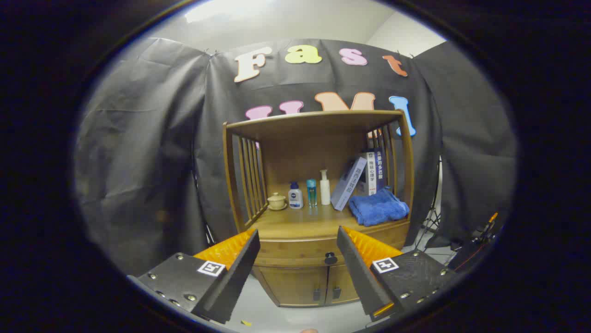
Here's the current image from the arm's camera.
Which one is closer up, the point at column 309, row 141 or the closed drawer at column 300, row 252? The closed drawer at column 300, row 252 is closer.
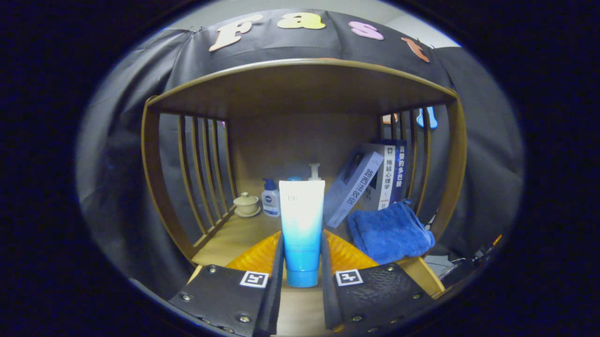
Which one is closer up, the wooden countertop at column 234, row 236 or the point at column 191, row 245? The point at column 191, row 245 is closer.
